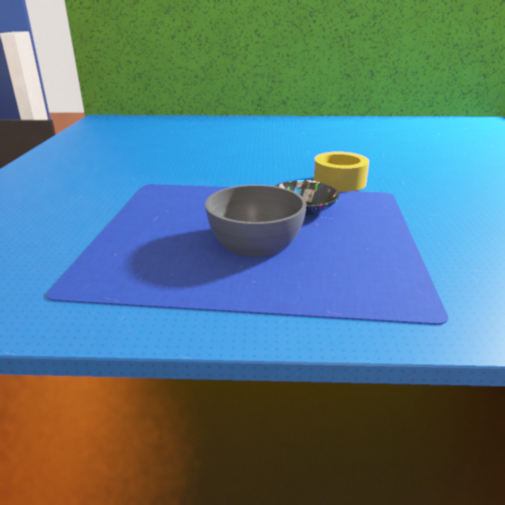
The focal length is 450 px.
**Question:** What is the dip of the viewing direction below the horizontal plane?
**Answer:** 29°.

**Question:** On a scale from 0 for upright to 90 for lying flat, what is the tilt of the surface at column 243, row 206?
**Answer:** 19°.

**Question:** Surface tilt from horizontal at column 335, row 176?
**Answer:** 90°.

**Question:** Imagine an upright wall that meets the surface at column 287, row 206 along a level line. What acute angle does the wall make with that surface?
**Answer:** 13°.

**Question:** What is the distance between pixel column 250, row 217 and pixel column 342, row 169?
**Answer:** 0.233 meters.

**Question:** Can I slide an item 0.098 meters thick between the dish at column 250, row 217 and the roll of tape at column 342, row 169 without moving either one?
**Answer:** Yes.

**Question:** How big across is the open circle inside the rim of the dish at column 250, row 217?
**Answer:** 0.140 meters.

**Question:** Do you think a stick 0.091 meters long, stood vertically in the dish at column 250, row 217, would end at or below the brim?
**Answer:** No.

